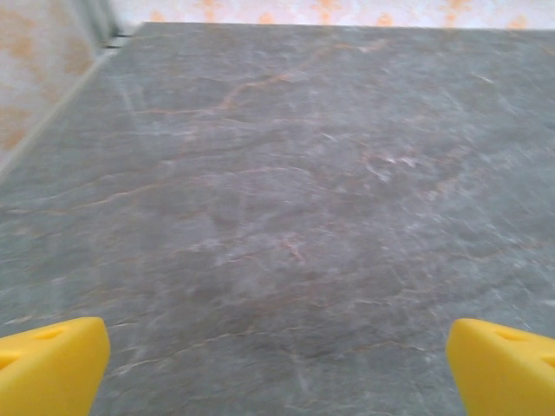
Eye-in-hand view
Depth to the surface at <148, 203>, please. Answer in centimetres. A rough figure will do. ~23 cm
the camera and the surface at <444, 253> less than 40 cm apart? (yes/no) yes
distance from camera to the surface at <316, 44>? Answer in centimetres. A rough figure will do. ~36 cm
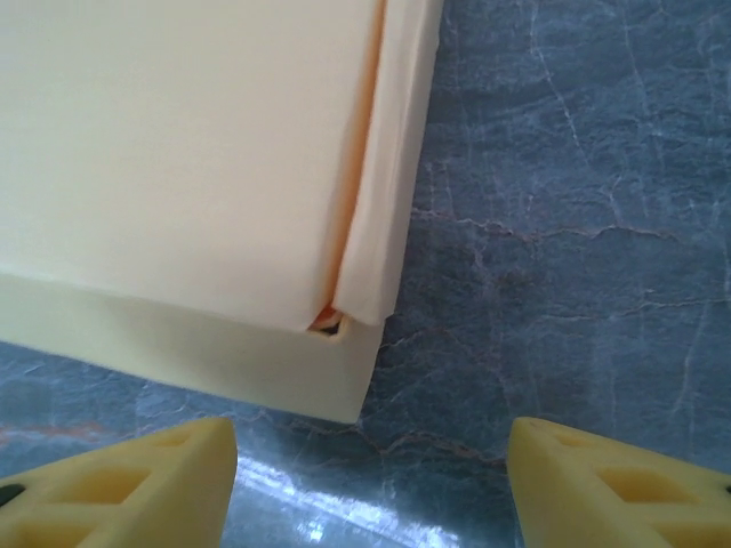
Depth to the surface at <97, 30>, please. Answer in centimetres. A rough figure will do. ~8 cm
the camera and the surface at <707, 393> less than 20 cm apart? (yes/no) yes
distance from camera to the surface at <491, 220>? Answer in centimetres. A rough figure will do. ~11 cm
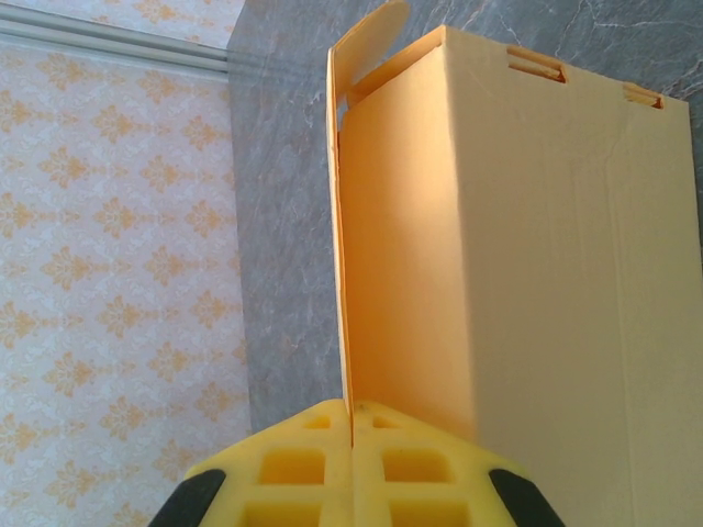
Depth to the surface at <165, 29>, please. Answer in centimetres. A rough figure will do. ~63 cm
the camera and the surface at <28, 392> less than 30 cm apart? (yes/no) no
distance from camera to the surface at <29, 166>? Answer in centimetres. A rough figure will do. ~57 cm
